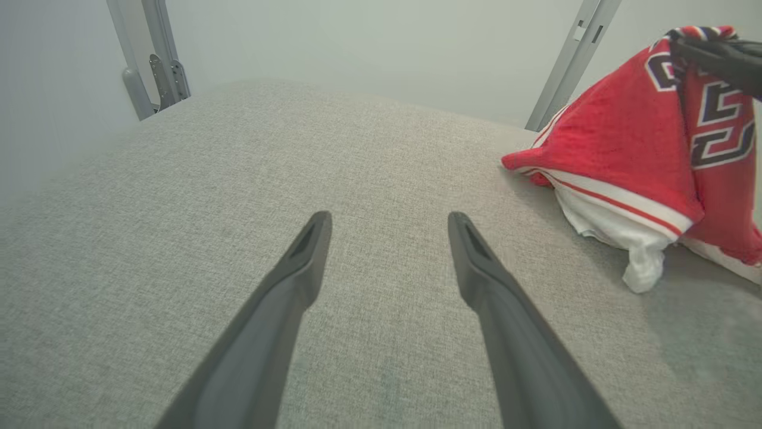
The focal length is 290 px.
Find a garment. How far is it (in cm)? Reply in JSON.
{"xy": [641, 152], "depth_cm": 19.2}
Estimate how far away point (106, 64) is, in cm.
61.5
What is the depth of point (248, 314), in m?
0.065
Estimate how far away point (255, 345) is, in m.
0.061
